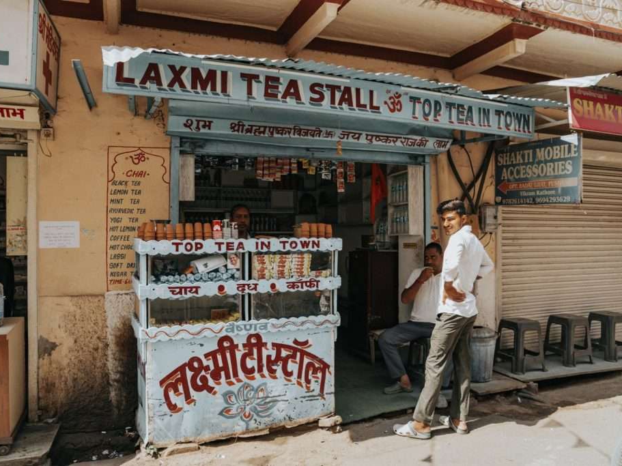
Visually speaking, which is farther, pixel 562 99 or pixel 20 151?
pixel 562 99

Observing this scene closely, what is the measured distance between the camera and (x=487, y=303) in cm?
597

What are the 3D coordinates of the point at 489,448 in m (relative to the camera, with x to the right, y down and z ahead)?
(1.48, 1.79, 3.86)

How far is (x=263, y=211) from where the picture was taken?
26.8 ft

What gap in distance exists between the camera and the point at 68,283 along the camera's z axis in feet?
13.7

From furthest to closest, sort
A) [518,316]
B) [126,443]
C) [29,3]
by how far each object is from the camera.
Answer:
[518,316]
[126,443]
[29,3]

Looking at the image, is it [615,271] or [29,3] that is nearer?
[29,3]

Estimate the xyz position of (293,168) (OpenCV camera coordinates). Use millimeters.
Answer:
(-210, -777, 5567)

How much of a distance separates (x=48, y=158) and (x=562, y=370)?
611 centimetres

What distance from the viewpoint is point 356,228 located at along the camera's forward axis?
790cm

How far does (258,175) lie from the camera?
552 centimetres

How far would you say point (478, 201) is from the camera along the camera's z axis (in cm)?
598

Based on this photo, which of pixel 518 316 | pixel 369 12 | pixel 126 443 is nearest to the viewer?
pixel 126 443

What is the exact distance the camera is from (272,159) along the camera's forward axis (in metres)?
5.47

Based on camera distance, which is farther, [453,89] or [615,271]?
[615,271]

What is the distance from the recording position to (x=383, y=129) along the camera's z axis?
509 cm

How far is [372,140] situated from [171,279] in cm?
268

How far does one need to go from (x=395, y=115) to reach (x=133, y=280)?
2.83 metres

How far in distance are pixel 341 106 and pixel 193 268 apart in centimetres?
191

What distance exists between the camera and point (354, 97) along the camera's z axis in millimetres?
4145

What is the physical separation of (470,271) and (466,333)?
582mm

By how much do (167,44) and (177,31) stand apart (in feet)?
0.60

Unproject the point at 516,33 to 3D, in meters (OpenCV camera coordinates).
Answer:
(2.28, -2.22, 5.17)
